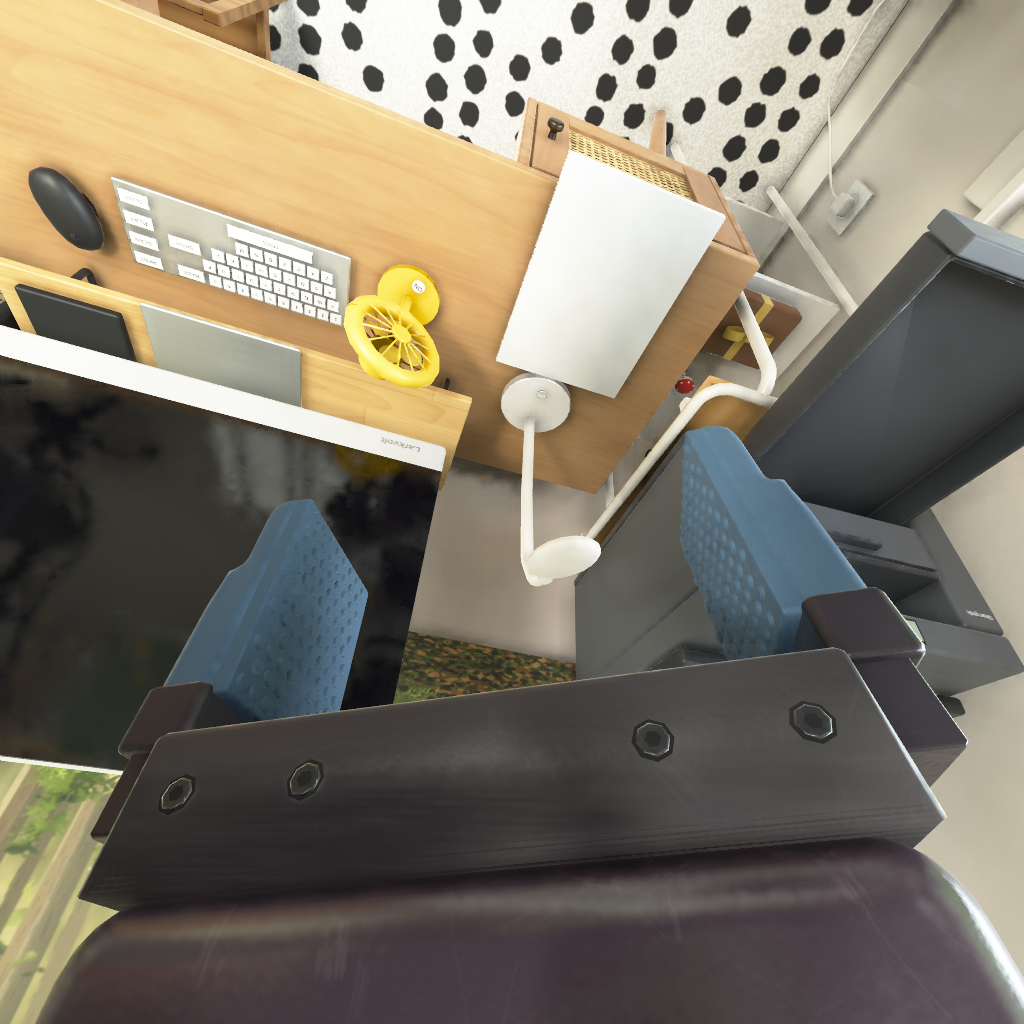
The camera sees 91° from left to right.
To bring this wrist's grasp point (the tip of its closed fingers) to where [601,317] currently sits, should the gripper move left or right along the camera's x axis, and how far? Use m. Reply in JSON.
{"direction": "right", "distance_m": 0.132}

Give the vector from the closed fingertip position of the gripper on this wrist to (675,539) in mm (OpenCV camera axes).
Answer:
(196, 30, 461)

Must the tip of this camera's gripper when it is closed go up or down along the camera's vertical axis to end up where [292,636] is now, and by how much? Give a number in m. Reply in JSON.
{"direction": "down", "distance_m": 0.024}

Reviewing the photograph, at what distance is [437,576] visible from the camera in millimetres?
892

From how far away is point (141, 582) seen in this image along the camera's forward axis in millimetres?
471

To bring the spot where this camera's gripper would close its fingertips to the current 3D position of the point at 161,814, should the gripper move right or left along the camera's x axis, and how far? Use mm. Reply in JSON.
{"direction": "left", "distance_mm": 43}

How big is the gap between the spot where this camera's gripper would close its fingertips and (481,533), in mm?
849

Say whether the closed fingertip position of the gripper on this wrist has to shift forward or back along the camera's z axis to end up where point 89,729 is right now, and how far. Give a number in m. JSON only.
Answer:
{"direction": "forward", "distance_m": 0.264}

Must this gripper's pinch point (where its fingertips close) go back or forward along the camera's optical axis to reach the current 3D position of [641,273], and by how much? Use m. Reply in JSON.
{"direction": "forward", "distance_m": 0.544}

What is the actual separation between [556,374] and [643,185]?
28.5 cm

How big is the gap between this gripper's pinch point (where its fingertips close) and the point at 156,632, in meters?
0.46

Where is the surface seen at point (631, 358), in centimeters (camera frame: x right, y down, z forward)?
(18.7, -24.0, 77.9)

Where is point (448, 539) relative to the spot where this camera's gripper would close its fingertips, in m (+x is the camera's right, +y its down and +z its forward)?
(-0.119, 0.050, 0.814)

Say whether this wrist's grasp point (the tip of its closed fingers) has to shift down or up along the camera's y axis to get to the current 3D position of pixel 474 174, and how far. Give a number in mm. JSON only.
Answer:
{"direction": "up", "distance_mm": 414}

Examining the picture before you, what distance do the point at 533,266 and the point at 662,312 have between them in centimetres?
19.7

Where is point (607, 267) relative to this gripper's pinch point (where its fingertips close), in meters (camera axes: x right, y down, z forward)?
(0.130, -0.332, 0.541)

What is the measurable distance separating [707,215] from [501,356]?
1.097ft

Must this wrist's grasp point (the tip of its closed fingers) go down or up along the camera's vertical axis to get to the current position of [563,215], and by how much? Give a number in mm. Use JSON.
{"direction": "up", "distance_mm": 375}

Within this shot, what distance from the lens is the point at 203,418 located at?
59.9cm

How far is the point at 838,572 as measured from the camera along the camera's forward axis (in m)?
0.08
